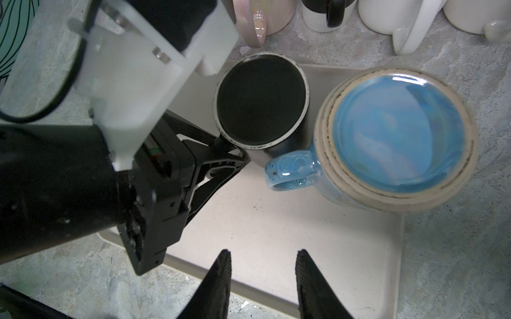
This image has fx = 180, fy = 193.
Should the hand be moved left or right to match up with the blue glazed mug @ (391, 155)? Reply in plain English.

To bring the tool in line with the blue glazed mug @ (391, 155), nudge it right.

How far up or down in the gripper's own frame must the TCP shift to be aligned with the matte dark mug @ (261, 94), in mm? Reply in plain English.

The gripper's vertical error to the matte dark mug @ (261, 94), expressed in its own frame, is 65 mm up.

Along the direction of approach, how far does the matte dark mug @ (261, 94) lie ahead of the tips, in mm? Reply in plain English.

To be level with the matte dark mug @ (261, 94), the gripper must still advance 92 mm.

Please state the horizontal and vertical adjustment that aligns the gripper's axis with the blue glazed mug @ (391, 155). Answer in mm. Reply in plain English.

The in-plane displacement from the gripper axis to the blue glazed mug @ (391, 155) amounts to 72 mm to the right and 44 mm up.

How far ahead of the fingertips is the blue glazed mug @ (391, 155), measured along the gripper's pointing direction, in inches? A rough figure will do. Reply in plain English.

The axial distance from the jaws to the blue glazed mug @ (391, 155) is 1 in.

